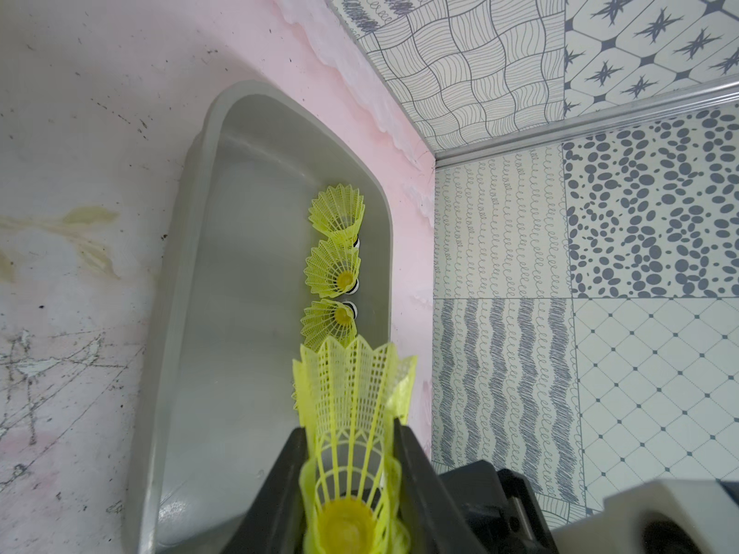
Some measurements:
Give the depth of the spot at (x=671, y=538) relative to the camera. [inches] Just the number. 4.0
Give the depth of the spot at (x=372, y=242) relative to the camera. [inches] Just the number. 15.7
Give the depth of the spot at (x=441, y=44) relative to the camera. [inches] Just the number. 19.5
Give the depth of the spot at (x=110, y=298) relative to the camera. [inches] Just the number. 7.3
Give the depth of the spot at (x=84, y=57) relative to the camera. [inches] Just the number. 6.9
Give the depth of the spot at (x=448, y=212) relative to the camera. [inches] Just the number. 31.7
